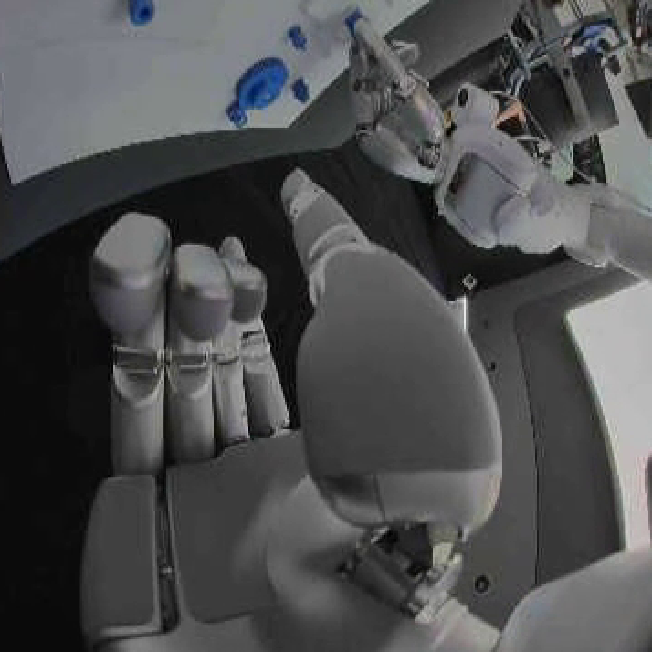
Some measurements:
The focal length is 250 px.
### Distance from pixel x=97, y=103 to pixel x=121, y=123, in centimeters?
A string stretched from pixel x=121, y=123 to pixel x=97, y=103 would measure 3.6 cm.

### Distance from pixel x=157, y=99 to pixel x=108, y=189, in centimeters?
A string stretched from pixel x=108, y=189 to pixel x=157, y=99 would measure 12.8 cm.

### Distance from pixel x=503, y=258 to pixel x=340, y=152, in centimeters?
A string stretched from pixel x=340, y=152 to pixel x=503, y=258 would measure 204.1 cm.

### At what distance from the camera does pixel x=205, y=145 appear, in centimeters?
Relative to the camera, pixel x=205, y=145 sits at a depth of 27.1 cm.

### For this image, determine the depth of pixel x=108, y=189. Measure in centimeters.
In camera coordinates, pixel x=108, y=189 has a depth of 19.3 cm.

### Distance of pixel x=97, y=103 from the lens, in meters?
Pixel x=97, y=103 is at a depth of 0.094 m.

